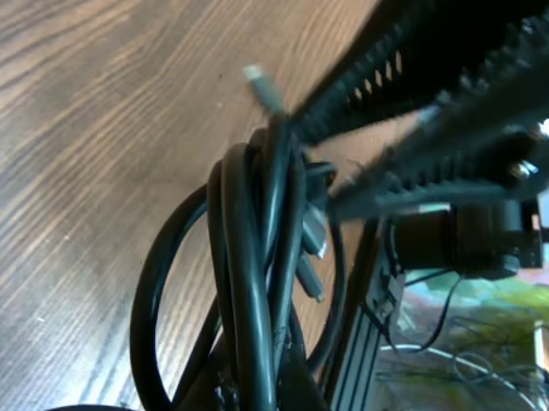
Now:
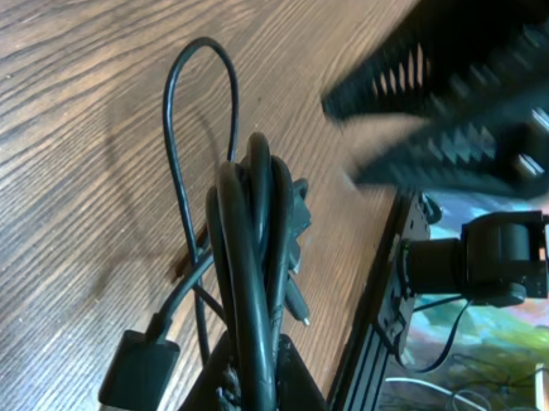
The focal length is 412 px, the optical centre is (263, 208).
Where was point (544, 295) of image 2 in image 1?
[538, 265]
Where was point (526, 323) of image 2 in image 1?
[524, 282]
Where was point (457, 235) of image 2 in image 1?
[447, 207]
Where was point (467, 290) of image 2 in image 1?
[458, 265]
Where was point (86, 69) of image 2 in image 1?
[5, 58]
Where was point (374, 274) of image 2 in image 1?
[361, 253]
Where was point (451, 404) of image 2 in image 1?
[452, 366]
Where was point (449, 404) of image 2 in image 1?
[451, 367]
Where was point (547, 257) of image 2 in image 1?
[540, 226]
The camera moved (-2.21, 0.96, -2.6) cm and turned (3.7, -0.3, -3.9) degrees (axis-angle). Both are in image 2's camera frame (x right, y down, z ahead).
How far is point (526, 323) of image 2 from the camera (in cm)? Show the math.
Match in image 1: (524, 282)
Lens distortion: small
Corrected for the turn = (524, 282) rotated by (-3.7, 0.3, 3.9) degrees = (524, 328)
Parallax in y = 328 - 323 = 5 px, too small to triangulate
Depth by eye: about 129.5 cm
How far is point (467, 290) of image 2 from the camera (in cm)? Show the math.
Match in image 1: (458, 265)
Lens distortion: small
Corrected for the turn = (458, 265) rotated by (-3.7, 0.3, 3.9) degrees = (458, 306)
Parallax in y = 306 - 290 = 16 px
Pixels from centre = 306 - 208 = 98 px
Depth = (focal length * move down - pixels from centre * move ahead) / parallax = (412 * 0.96 - 98 * (-2.6)) / 16 = (395.52 - (-254.8)) / 16 = 650.32 / 16 = 40.6 cm
